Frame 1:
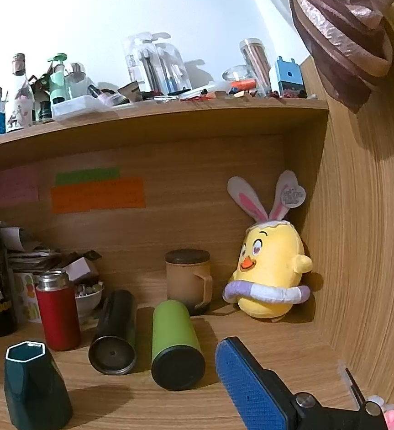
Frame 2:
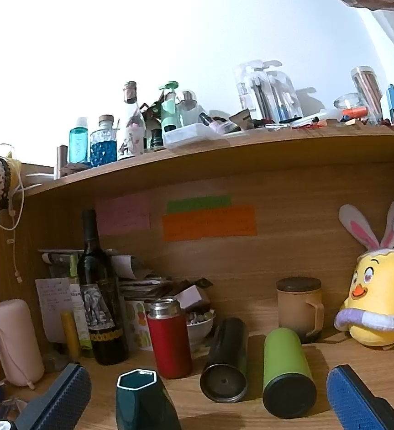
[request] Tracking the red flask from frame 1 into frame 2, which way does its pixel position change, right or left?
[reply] right
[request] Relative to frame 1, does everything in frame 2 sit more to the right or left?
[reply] right
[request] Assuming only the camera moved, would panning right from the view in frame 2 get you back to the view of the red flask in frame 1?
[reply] yes
